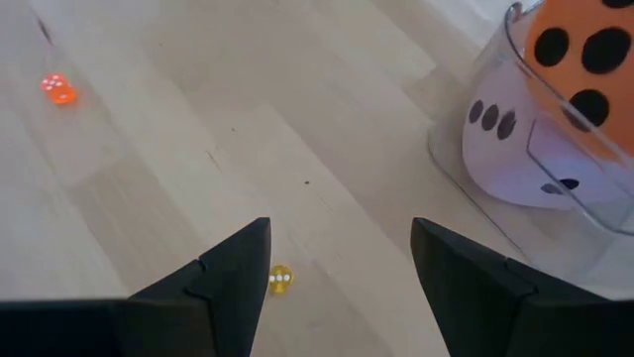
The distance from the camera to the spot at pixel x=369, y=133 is 9.5 in.
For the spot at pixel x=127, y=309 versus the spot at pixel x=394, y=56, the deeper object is the spot at pixel x=394, y=56.
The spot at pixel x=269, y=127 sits 9.2 in from the camera.
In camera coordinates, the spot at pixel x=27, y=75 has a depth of 8.8 in.
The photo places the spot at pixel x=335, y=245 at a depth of 8.2 in.
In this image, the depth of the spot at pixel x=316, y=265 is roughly 8.0 in.
